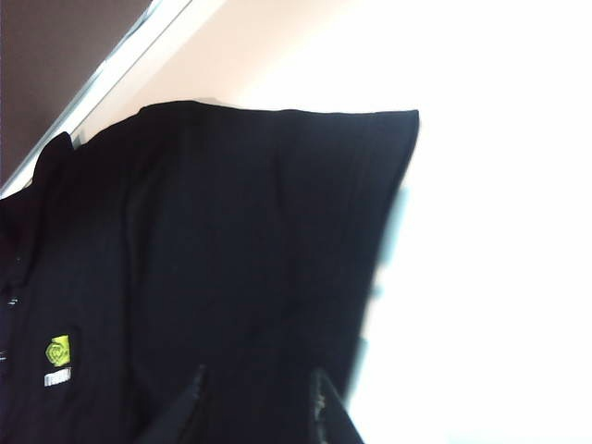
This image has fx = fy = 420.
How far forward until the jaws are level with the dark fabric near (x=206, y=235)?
4.3 in
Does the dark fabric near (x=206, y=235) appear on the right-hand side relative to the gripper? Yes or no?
no
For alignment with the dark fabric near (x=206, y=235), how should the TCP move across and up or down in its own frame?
left by 1.6 in, down by 1.3 in
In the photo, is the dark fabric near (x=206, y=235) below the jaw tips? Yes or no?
no
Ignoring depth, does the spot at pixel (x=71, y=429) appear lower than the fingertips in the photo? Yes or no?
yes
